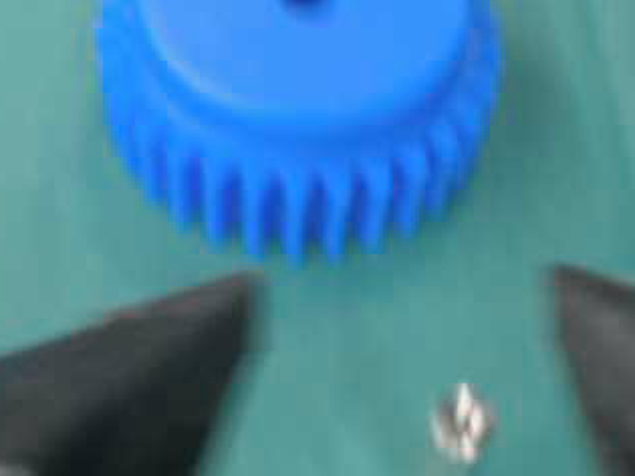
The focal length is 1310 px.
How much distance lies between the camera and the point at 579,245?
0.949 ft

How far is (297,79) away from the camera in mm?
262

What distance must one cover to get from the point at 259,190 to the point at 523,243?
0.063 meters

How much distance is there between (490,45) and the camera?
285mm

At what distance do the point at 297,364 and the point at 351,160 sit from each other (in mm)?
44

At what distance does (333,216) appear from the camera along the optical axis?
27.1 cm

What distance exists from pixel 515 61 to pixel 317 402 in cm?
10.2

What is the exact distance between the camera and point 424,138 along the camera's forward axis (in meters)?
0.269

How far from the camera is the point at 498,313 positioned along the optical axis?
28.1cm

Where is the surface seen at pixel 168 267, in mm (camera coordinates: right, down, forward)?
(-32, 6, 284)

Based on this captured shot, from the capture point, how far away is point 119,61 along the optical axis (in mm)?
281

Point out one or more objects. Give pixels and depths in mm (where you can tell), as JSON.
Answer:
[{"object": "gear", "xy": [295, 49], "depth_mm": 266}, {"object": "shaft", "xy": [456, 452]}]

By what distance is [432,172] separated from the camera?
275 millimetres

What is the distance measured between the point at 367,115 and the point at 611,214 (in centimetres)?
6.8

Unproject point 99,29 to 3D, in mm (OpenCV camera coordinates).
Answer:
(-47, -45, 290)
